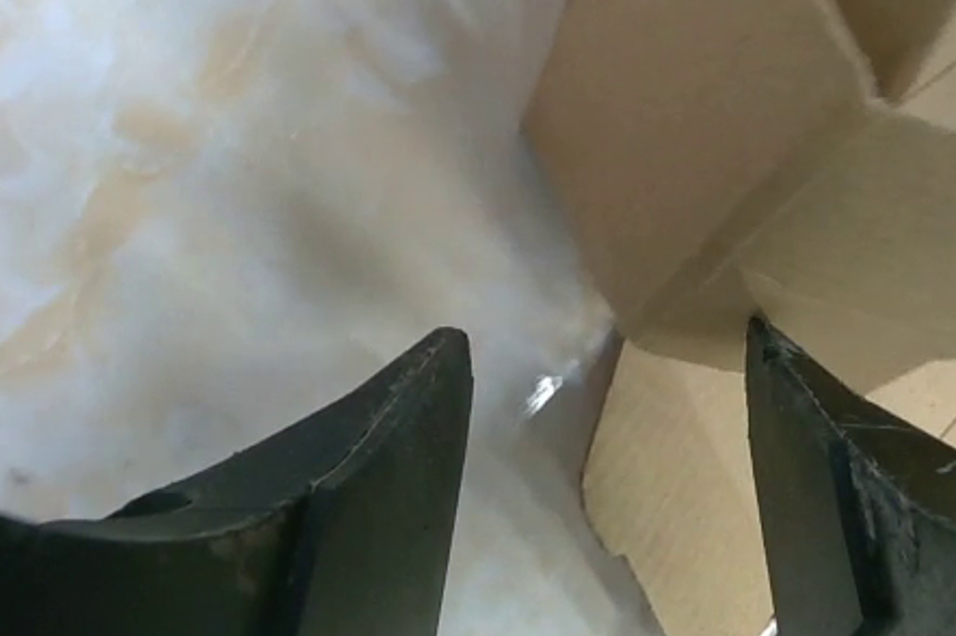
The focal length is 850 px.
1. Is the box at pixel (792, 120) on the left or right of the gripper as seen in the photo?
right
